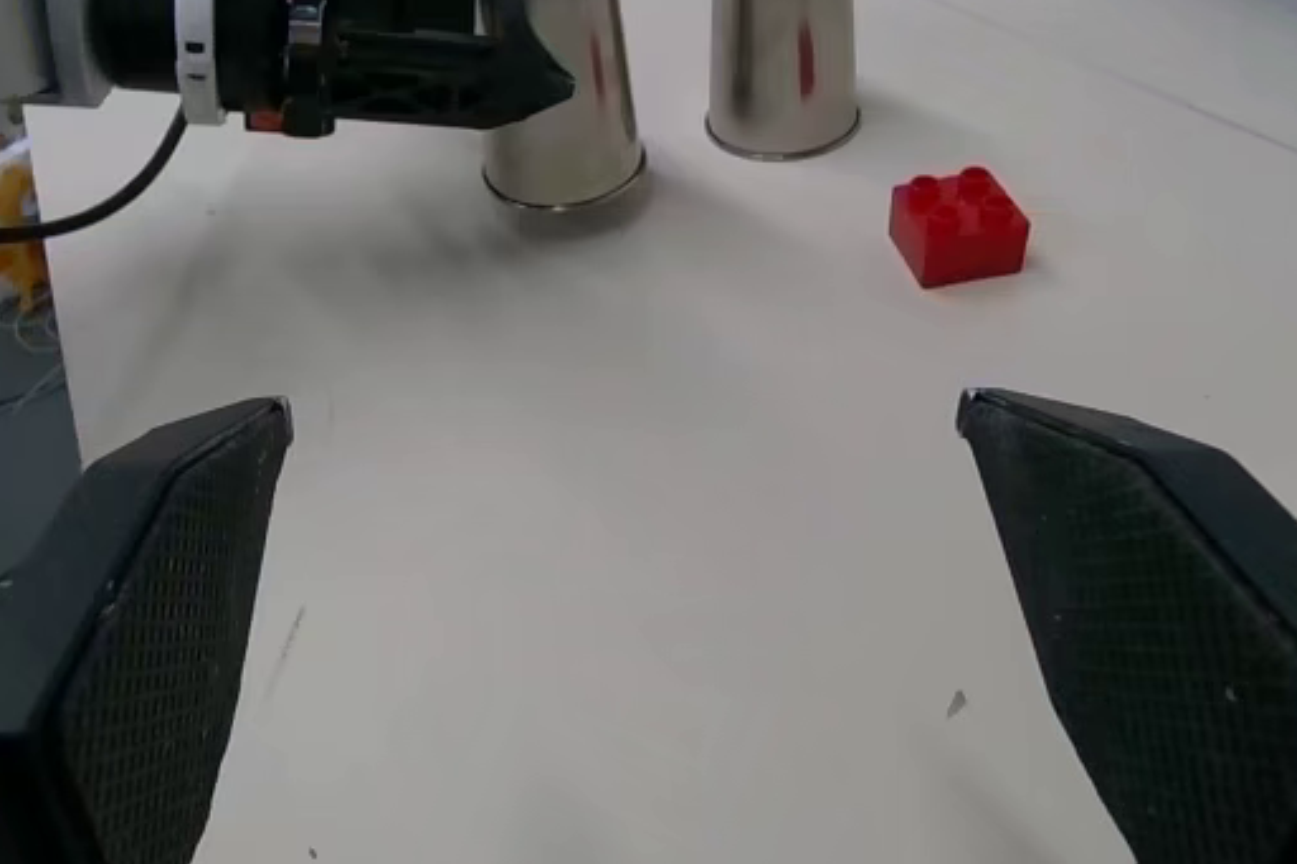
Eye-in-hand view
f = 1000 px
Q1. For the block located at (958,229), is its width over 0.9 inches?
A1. Yep.

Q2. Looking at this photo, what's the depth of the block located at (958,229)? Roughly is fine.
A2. About 11 inches.

